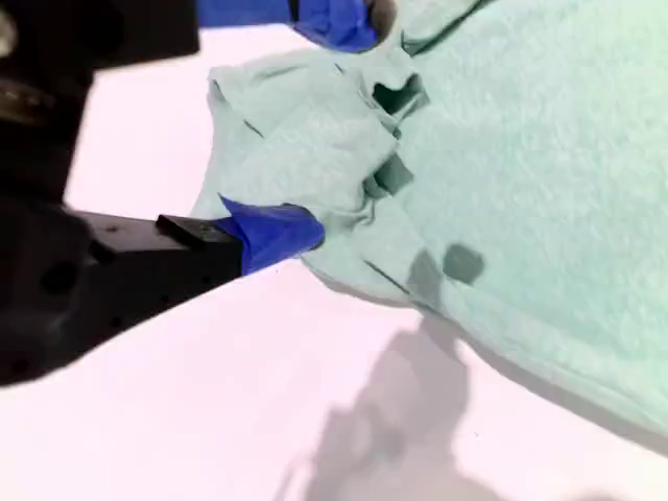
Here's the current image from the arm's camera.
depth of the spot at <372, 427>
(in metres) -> about 0.178 m
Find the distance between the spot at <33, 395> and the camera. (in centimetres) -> about 33.2 cm
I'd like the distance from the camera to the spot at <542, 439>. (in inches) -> about 5.7 in
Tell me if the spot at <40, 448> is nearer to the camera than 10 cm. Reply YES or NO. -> NO
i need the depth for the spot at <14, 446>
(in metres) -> about 0.339 m
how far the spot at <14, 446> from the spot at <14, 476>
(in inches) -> about 0.9 in
